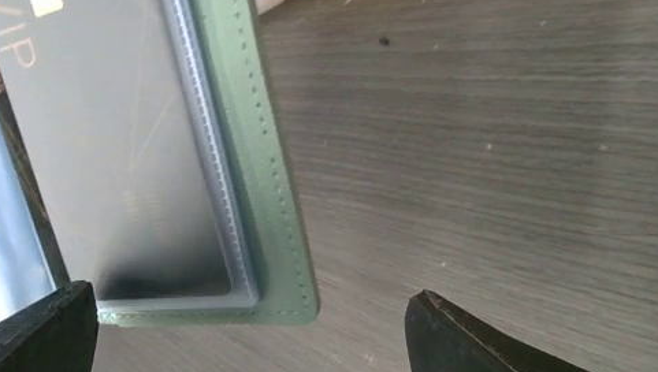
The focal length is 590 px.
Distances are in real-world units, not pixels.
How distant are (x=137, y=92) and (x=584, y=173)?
0.546 ft

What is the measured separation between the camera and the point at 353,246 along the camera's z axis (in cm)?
29.9

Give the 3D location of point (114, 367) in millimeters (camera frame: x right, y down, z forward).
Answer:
(-187, 158, 487)

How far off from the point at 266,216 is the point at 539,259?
145 millimetres

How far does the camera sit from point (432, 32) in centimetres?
27.7

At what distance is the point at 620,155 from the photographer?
0.707 feet

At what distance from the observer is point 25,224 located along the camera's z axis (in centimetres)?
14.3

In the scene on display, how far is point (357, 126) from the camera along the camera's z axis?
30.4 centimetres

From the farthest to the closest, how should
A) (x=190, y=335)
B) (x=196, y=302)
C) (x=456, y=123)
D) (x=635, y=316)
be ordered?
(x=190, y=335), (x=456, y=123), (x=635, y=316), (x=196, y=302)

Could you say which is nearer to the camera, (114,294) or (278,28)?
(114,294)

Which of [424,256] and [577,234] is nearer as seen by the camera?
[577,234]

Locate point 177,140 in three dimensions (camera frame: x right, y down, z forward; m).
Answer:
(-0.032, -0.010, 0.122)

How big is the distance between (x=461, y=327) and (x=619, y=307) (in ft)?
0.397

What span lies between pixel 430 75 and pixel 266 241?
0.565ft

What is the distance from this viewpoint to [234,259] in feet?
0.412

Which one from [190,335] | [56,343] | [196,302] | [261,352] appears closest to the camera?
[56,343]

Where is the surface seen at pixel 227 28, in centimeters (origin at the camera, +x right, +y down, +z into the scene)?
(-2.0, -3.0, 11.5)

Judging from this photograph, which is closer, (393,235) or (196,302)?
(196,302)

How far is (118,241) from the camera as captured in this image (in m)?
0.135

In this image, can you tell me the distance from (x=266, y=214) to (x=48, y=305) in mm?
50

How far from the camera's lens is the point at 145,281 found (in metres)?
0.135

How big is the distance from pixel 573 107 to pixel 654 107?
0.026 m

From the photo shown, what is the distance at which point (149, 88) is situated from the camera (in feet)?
0.397
